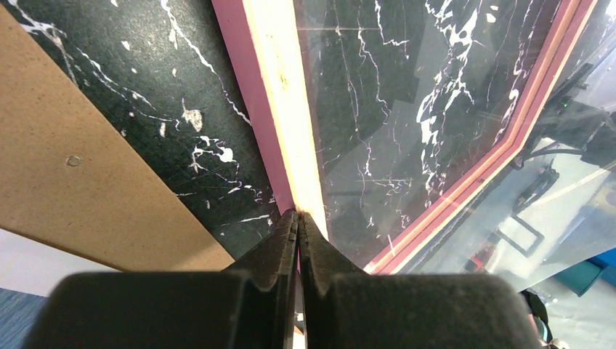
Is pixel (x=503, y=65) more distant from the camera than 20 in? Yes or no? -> no
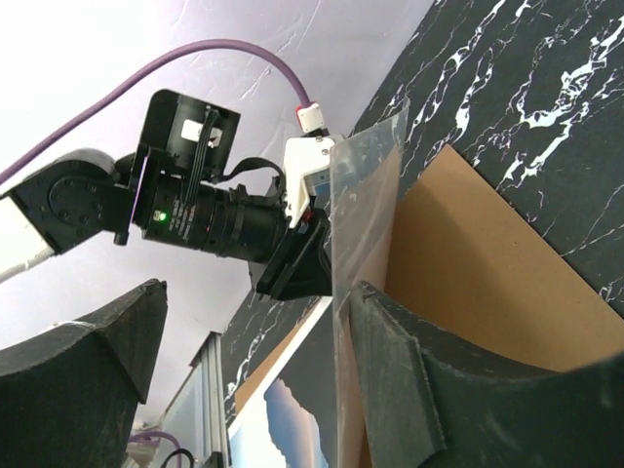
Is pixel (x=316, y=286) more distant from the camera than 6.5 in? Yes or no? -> yes
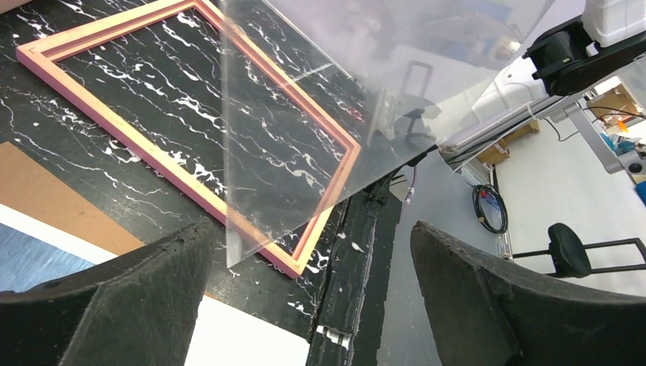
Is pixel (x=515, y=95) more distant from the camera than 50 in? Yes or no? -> no
